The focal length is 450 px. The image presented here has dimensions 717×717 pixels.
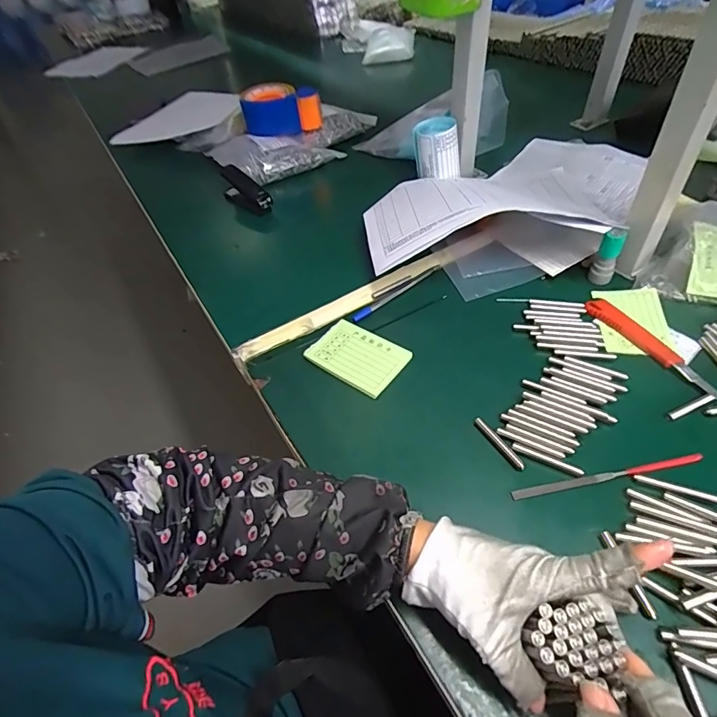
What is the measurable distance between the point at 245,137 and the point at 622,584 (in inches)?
34.98

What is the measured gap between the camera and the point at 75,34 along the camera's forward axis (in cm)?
203.5

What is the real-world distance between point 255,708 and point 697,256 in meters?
0.626

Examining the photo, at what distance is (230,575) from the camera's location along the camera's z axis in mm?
321

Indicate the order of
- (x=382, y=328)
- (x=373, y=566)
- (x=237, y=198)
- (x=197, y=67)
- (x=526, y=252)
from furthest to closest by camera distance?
(x=197, y=67), (x=237, y=198), (x=526, y=252), (x=382, y=328), (x=373, y=566)

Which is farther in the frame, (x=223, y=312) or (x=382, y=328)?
(x=223, y=312)

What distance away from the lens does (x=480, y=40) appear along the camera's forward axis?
58.2 cm

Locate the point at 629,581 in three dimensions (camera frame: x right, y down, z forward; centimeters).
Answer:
(15.0, 12.4, 25.1)

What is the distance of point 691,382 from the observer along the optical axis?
16.83 inches

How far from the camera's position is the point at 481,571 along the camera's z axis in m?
0.278

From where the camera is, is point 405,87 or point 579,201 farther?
point 405,87

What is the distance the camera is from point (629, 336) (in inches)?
18.82

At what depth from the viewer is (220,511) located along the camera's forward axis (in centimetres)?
30.4

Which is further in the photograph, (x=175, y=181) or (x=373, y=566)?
(x=175, y=181)

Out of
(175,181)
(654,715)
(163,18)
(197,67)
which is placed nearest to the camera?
(654,715)

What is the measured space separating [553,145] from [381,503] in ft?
2.187

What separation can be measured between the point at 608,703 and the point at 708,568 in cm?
15.0

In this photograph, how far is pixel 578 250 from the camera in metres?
0.564

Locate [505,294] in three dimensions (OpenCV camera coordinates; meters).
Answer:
(0.174, -0.076, 0.537)

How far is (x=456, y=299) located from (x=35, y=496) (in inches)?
17.23

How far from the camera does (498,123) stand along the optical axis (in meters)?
0.732

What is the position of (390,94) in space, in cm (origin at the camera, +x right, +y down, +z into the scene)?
(9.5, -77.0, 132.3)

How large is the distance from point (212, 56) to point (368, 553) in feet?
5.957
